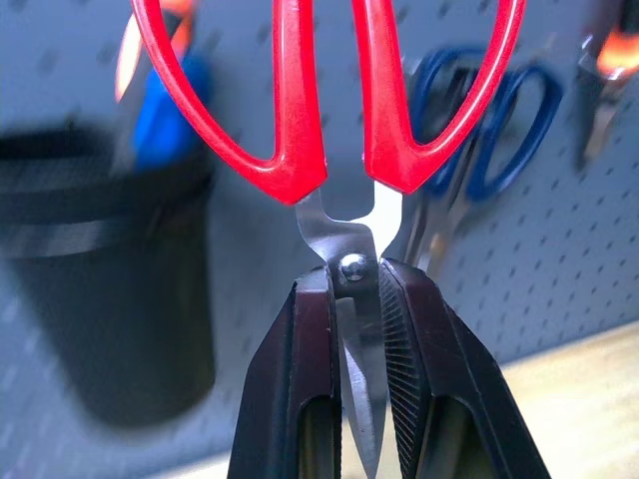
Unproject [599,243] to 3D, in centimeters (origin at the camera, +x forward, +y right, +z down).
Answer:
(33.3, 24.3, 0.2)

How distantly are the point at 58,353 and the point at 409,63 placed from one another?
0.219 meters

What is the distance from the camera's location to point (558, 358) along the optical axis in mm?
372

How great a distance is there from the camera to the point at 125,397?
0.162 m

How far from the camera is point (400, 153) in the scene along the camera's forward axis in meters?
0.087

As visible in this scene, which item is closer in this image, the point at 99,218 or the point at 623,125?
the point at 99,218

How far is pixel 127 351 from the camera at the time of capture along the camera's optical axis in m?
0.149

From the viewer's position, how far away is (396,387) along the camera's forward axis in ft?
0.252

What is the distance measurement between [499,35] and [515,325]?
331 mm

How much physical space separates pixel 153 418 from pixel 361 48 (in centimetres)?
17.1

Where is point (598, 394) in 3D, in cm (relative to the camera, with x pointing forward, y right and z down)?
(33.5, 24.3, 13.3)

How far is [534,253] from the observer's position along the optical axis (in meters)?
0.318

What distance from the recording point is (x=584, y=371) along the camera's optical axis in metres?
0.356

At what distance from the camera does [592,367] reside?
14.10 inches

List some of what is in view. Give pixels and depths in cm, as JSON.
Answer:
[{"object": "pivot", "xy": [351, 267], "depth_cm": 10.1}]

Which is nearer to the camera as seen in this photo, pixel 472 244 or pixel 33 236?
pixel 33 236

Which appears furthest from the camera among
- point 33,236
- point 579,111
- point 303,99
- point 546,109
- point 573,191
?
point 573,191

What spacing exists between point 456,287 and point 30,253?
280 millimetres
